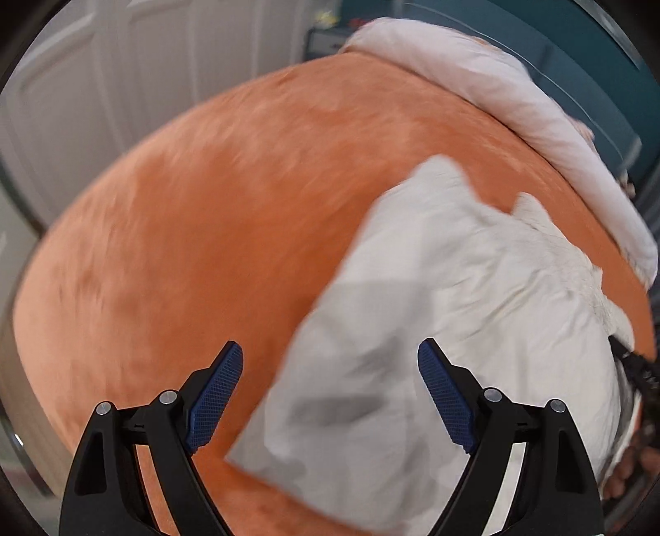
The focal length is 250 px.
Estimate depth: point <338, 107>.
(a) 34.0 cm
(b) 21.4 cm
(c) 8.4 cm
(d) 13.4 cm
a
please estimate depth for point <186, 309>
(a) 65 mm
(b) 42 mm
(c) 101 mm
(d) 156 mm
d
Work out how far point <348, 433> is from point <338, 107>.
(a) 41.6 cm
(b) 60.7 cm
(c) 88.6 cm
a
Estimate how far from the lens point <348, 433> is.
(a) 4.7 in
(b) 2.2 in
a
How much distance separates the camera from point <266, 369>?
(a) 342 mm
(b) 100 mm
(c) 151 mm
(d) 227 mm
c
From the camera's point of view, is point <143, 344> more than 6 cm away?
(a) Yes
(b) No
a
